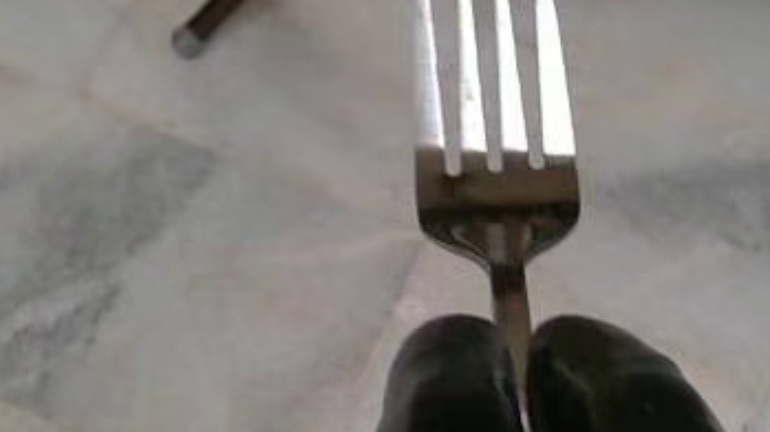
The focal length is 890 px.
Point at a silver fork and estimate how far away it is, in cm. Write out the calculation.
Position in the image: (499, 206)
Edges: (418, 187), (576, 174)
Size in the image = sqrt((576 - 418)**2 + (187 - 174)**2) = 159 px
Physical size ~ 2.2 cm
Depth = focal length * physical size / size in the image = 890 * 2.2 / 159 = 12.3 cm
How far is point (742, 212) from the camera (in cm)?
70.8
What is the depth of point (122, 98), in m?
0.764
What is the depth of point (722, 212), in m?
0.709
